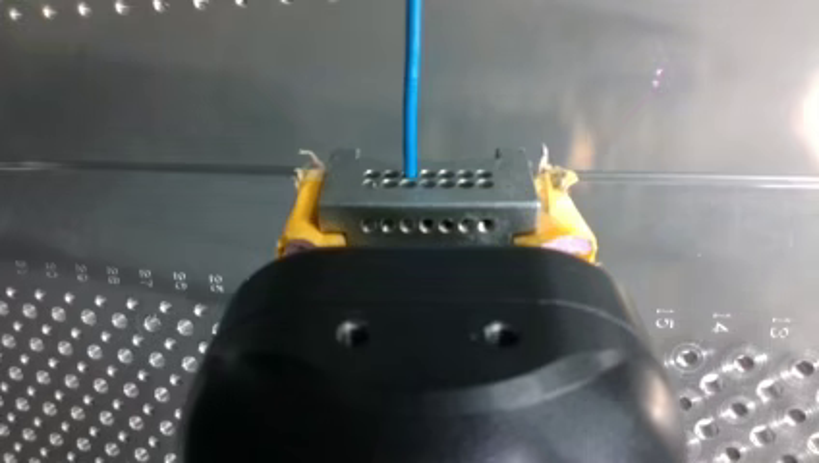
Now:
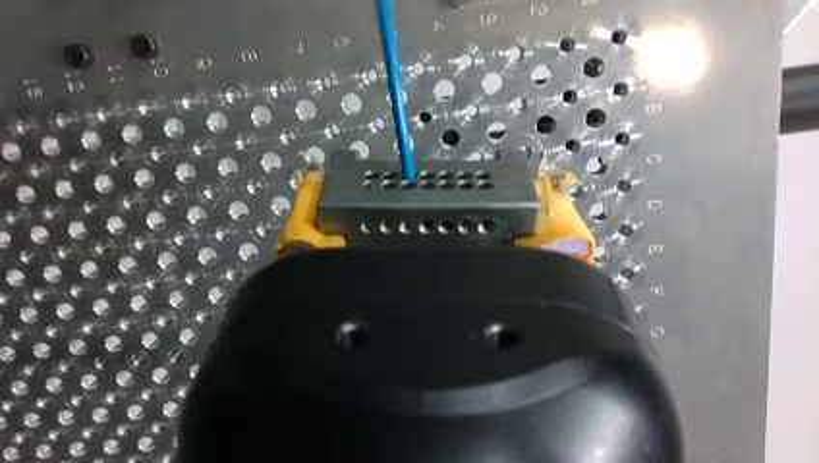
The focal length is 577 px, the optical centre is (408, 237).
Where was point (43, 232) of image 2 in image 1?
out of view
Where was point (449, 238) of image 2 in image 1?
moved
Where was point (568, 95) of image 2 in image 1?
out of view
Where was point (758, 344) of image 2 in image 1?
out of view
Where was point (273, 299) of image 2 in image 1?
on the gripper
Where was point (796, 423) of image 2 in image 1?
out of view
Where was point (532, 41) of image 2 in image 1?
out of view
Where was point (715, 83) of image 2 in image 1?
out of view
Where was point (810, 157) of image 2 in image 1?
out of view
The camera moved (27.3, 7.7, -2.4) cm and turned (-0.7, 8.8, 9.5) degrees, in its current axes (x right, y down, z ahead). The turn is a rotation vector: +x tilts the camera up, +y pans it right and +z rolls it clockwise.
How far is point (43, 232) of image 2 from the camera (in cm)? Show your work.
Same point in image 1: out of view, so can't triangulate
Estimated depth ≈ 27.9 cm
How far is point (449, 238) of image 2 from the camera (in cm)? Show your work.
Same point in image 1: it moved, so can't triangulate
Estimated depth ≈ 12.4 cm
